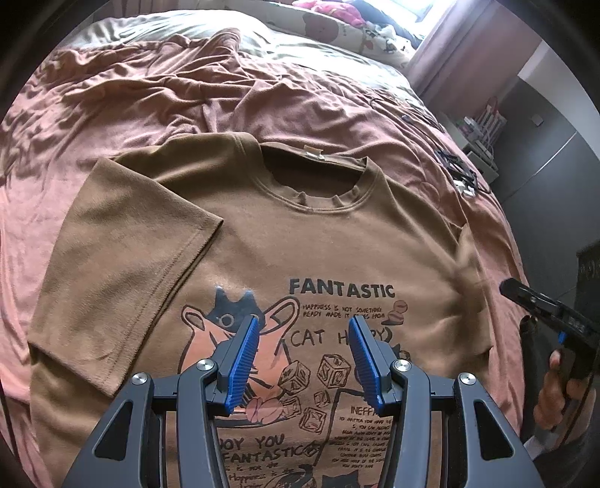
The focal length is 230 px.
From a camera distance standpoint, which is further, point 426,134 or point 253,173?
point 426,134

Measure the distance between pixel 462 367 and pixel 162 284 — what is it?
0.324 metres

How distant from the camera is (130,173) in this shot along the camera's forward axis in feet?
0.580

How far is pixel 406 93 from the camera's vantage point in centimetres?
69.4

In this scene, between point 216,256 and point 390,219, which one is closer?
point 216,256

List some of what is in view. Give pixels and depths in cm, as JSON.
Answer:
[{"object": "rumpled rust-pink bedspread", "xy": [157, 98], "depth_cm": 22.4}, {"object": "brown T-shirt", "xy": [308, 247], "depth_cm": 22.2}]

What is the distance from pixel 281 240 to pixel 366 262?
9.3 centimetres

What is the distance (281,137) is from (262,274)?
0.186m

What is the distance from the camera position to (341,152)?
302 mm

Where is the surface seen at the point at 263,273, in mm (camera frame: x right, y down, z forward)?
(-33, 11, 195)

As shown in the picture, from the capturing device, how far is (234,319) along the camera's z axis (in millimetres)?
167

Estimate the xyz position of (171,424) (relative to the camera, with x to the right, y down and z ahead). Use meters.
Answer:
(-0.087, 0.110, 0.106)

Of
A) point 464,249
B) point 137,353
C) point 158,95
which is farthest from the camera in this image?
point 464,249

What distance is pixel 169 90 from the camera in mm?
231

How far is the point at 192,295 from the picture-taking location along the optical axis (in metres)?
0.164

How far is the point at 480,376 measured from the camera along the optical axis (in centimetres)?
20.7

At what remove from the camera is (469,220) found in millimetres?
355

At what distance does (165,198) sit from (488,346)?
1.390 ft
